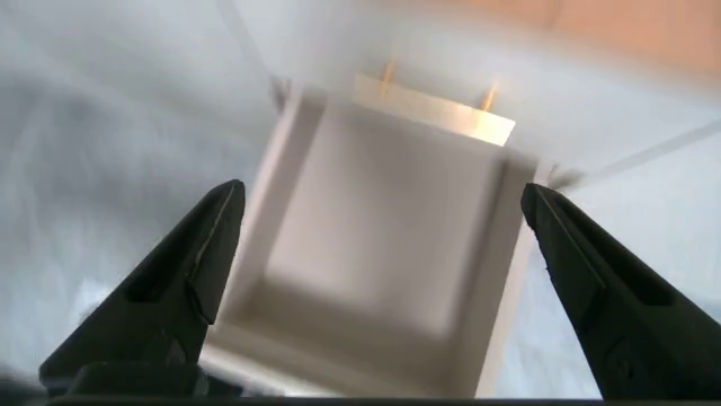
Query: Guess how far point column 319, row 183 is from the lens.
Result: About 572 mm.
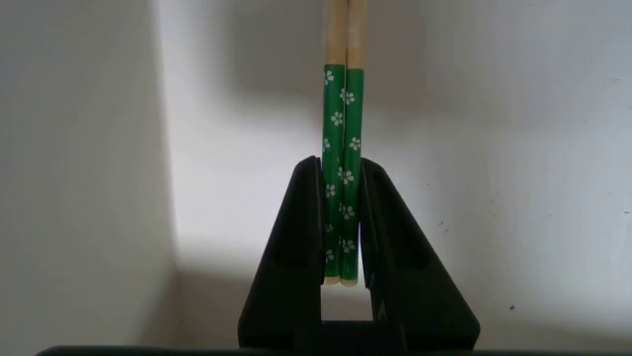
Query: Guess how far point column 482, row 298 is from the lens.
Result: About 192 mm.
